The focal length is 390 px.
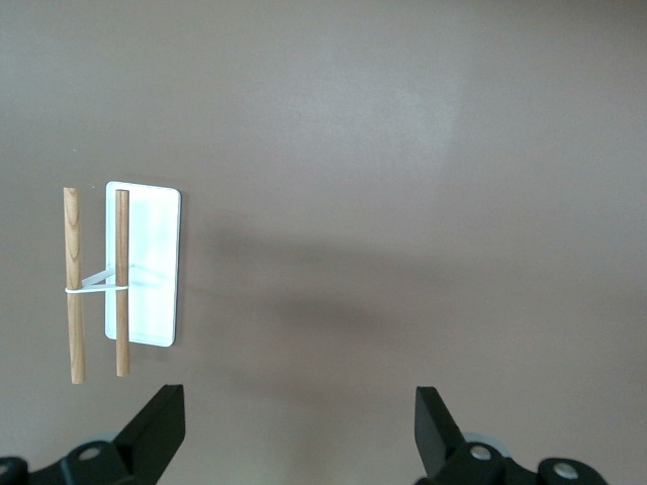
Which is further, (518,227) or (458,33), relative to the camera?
(518,227)

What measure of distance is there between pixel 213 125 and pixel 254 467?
1.736ft

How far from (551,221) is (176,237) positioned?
0.52 meters

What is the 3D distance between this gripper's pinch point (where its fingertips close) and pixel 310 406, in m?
0.47

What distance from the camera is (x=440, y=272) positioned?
1.797 feet

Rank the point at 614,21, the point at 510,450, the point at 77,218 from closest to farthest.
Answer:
the point at 77,218 < the point at 614,21 < the point at 510,450

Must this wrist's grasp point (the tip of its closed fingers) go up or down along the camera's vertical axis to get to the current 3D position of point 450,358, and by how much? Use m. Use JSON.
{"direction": "down", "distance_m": 0.100}

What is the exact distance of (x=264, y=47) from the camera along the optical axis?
510 millimetres

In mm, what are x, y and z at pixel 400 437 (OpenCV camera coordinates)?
(114, 292, 598)

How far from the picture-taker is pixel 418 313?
0.56m

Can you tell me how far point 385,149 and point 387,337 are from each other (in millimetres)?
268

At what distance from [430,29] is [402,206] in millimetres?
226

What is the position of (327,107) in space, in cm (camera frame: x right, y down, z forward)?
(0.0, -18.5, 51.8)

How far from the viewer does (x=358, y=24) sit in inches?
19.58

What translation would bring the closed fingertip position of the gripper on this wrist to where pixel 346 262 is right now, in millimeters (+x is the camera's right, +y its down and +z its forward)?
(38, -41, 390)

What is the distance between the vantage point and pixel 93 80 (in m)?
0.53

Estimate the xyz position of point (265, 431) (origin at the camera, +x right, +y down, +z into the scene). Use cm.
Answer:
(-9.6, 29.1, 61.2)

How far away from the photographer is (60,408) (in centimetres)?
62.9

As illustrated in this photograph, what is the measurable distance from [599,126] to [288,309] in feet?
1.58

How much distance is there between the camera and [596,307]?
542 mm

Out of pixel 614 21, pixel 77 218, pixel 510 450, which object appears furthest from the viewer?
pixel 510 450

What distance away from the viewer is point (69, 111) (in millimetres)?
542

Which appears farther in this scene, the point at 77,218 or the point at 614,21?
the point at 614,21

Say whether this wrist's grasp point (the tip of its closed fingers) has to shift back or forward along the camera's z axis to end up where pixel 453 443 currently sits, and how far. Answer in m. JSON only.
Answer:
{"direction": "back", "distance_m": 0.051}

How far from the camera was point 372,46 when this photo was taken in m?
0.50

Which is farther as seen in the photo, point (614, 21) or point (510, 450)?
point (510, 450)

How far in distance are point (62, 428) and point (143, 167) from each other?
0.46 metres
